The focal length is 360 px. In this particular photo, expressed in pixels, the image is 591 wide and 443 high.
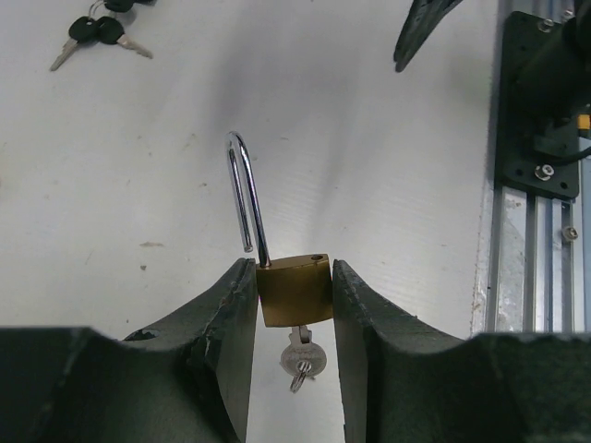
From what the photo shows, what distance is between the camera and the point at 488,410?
3.3 cm

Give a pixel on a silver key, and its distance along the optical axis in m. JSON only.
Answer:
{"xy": [300, 355], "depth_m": 0.157}

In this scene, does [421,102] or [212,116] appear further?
[421,102]

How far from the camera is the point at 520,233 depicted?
0.290 metres

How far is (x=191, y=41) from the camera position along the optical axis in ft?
1.009

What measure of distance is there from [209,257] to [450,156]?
212 millimetres

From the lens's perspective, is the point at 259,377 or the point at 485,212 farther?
the point at 485,212

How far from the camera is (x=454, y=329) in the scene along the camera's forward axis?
0.255m

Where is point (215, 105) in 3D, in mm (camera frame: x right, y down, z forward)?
(-64, -96, 290)

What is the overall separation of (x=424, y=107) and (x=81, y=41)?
29.0 cm

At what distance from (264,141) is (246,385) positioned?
8.14 inches

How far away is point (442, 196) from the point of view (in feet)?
0.947

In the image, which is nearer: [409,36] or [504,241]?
[409,36]

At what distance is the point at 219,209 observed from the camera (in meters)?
0.262

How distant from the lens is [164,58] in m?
0.299

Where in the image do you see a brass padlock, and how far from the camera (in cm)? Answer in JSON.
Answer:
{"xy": [293, 290], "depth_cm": 14.0}

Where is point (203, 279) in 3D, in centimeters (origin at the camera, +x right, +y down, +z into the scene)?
(-6.2, 3.7, 24.5)

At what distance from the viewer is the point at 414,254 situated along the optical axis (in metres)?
0.269

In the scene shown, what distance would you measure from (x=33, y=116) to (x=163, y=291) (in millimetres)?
168
